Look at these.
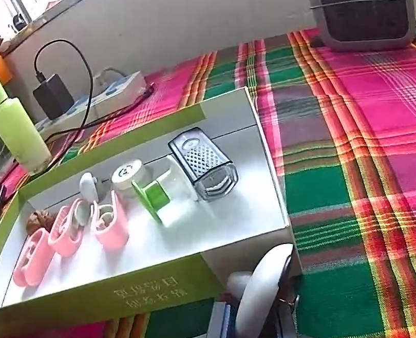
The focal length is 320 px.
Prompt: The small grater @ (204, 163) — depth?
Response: approx. 19.5 centimetres

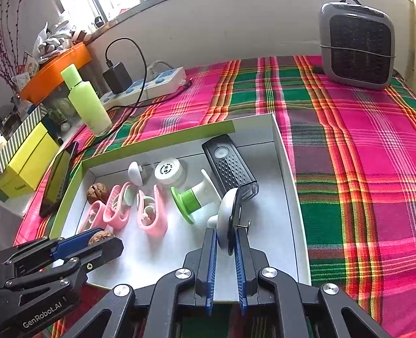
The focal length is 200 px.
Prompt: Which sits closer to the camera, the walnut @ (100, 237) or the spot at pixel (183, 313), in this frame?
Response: the spot at pixel (183, 313)

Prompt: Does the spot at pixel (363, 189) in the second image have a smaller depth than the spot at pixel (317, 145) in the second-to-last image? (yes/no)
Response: yes

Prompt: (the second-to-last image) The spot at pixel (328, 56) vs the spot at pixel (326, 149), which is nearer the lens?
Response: the spot at pixel (326, 149)

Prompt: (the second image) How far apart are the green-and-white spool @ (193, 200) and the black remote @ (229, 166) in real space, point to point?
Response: approx. 3.9 centimetres

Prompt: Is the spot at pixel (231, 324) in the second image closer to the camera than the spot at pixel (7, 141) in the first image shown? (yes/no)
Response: yes

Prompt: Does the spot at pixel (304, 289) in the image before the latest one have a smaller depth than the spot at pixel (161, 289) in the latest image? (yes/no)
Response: no

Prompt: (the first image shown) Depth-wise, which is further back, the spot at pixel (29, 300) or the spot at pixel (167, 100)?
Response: the spot at pixel (167, 100)

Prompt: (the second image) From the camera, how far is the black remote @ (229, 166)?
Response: approx. 15.7 centimetres

